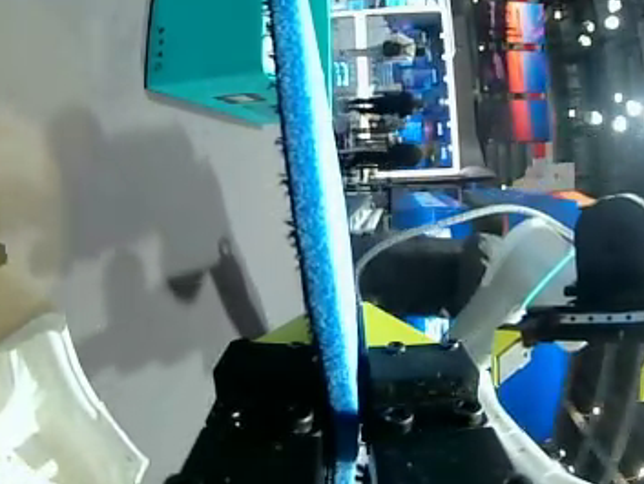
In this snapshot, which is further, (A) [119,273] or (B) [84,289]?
(A) [119,273]

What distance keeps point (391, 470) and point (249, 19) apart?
0.369 metres

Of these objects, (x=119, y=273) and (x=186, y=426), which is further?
(x=186, y=426)

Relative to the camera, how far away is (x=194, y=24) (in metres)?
0.332

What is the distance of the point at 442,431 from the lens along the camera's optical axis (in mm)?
62

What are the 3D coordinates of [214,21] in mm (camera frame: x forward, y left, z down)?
(327, 113, -211)

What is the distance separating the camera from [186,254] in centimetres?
46.2

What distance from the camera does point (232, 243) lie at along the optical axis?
0.593 metres

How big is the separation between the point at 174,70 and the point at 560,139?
6746 millimetres

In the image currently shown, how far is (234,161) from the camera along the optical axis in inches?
23.17

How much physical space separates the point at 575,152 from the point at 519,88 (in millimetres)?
1477

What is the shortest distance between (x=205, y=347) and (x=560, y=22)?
23.503 feet

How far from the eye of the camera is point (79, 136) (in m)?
0.273

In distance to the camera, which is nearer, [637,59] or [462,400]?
[462,400]

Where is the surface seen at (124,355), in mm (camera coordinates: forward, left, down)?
(335, 193, 119)

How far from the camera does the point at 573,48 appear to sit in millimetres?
4919

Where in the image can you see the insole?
(309, 148)

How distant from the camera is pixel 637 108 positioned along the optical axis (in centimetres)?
374.0
